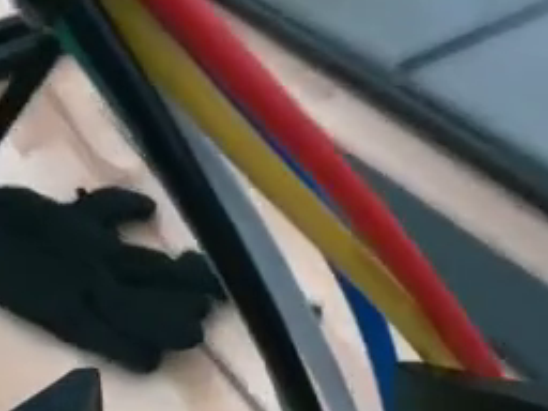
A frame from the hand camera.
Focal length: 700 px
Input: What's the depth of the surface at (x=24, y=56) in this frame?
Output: Close to 0.590 meters.
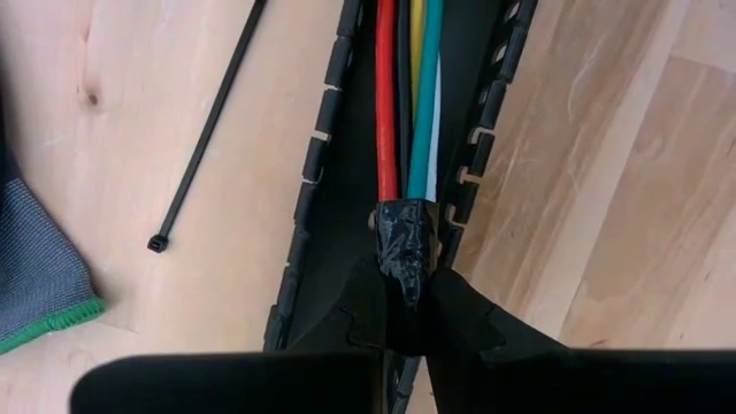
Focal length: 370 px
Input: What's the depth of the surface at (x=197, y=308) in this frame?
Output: Close to 0.168 meters.
